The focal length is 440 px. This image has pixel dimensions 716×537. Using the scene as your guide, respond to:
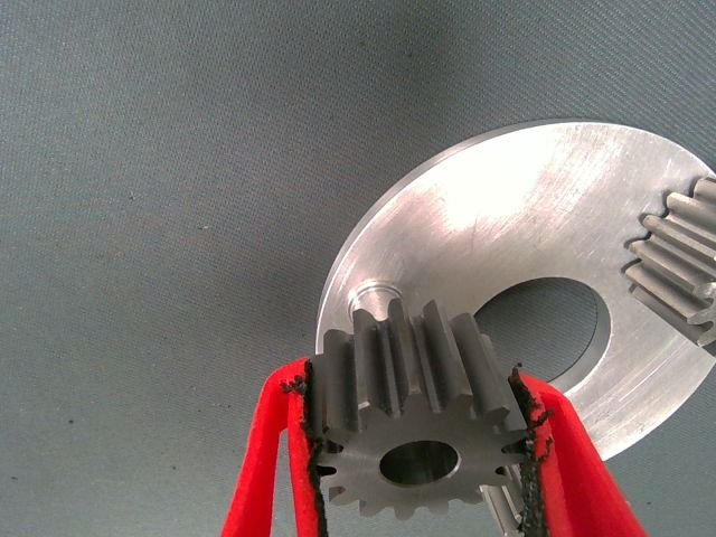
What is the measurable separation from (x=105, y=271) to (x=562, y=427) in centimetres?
12.5

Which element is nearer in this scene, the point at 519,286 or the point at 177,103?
the point at 177,103

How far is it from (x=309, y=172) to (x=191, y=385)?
0.275 ft

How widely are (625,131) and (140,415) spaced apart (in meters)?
0.175

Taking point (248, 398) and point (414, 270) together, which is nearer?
point (414, 270)

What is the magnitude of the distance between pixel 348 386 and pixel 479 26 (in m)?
0.092

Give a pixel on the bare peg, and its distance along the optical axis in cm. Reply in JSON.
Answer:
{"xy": [375, 295], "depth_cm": 12.2}

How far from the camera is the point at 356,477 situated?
0.083 m

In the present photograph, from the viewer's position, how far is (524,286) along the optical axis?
0.452 ft

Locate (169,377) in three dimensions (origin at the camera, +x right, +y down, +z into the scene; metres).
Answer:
(-0.066, 0.035, 0.146)

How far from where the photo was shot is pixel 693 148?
127 mm

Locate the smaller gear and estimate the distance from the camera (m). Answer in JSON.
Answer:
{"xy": [416, 430], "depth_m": 0.076}

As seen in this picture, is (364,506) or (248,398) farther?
(248,398)

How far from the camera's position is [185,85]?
10.7cm

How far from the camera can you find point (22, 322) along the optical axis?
0.433 ft

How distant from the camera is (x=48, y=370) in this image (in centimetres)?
14.0

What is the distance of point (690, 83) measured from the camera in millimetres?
119

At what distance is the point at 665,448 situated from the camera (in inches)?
7.35

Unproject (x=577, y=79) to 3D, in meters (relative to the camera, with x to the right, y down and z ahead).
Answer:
(0.057, -0.052, 0.116)
